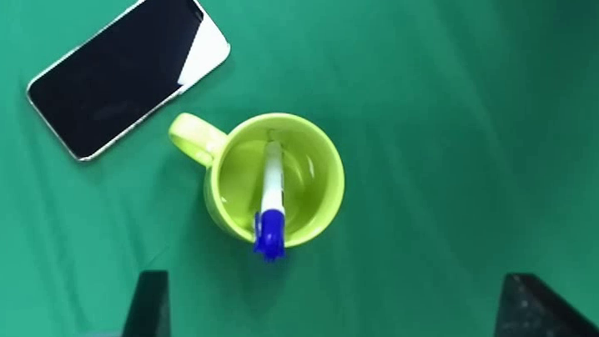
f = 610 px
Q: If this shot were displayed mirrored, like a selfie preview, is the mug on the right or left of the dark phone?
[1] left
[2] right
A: 1
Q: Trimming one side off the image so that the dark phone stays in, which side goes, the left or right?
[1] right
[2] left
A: 1
